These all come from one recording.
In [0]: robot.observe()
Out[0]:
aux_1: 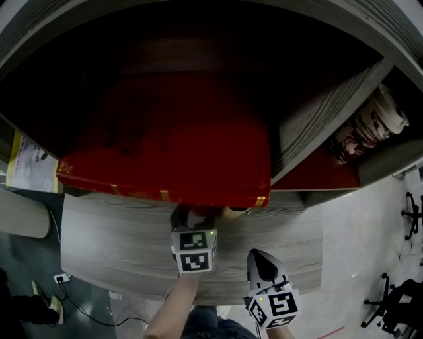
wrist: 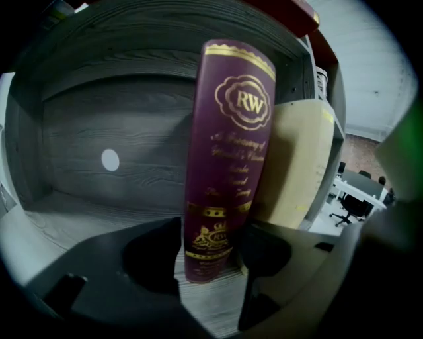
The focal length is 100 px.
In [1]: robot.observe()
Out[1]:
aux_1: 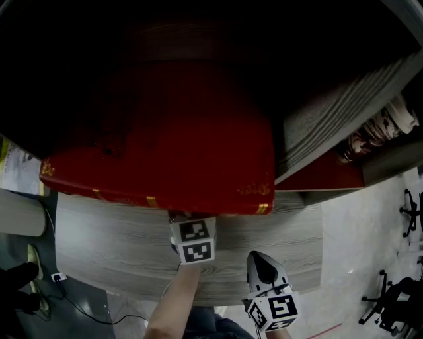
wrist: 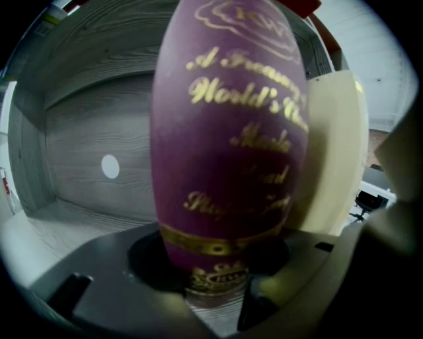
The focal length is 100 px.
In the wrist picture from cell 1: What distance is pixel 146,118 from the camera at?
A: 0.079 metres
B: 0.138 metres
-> B
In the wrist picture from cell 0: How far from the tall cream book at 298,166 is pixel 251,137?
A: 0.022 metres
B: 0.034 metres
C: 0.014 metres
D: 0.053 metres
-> D
